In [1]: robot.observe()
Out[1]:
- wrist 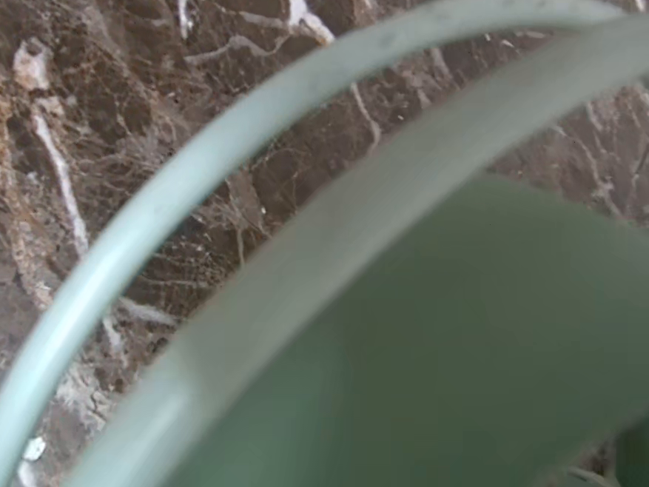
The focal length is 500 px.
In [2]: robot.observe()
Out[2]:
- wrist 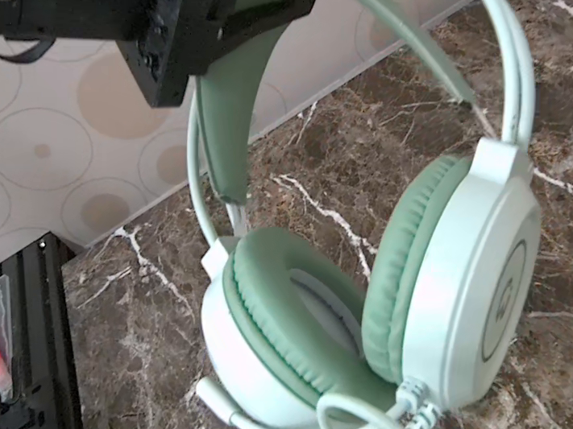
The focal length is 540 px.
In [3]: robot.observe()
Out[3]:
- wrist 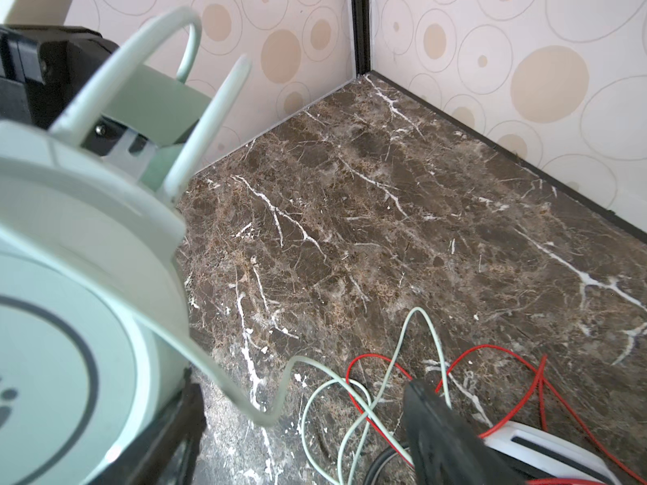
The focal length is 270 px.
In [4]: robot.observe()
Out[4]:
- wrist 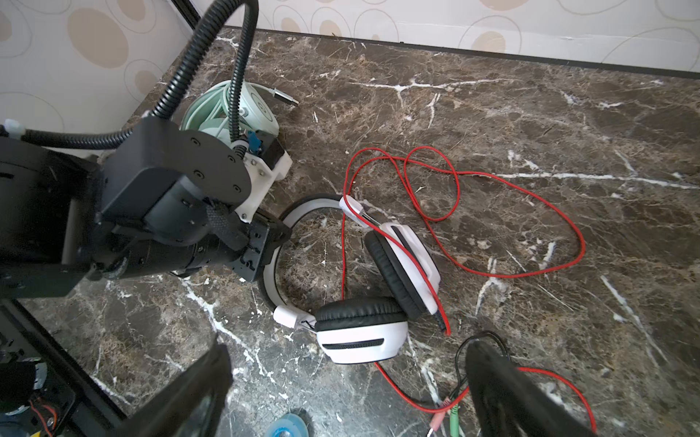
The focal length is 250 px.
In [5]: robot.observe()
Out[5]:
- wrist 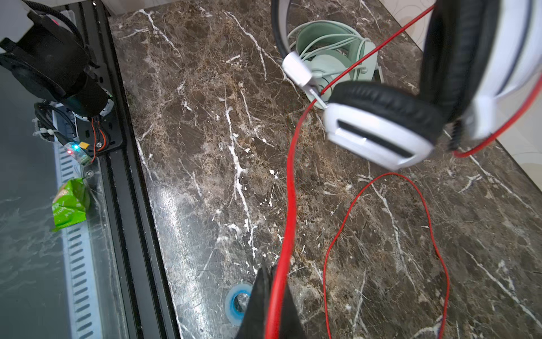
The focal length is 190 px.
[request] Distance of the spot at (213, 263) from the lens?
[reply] ~30.5 cm
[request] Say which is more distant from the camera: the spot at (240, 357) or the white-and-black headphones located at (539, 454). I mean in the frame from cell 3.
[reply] the spot at (240, 357)
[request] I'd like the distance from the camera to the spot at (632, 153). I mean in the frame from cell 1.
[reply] ~25.8 cm
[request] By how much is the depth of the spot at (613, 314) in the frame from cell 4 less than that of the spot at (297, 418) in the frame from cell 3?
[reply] 8.9 cm
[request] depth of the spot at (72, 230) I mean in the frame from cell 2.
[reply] ~76.1 cm
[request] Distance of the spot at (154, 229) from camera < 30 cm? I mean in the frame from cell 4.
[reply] yes
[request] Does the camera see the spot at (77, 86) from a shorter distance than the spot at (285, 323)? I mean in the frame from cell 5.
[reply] no
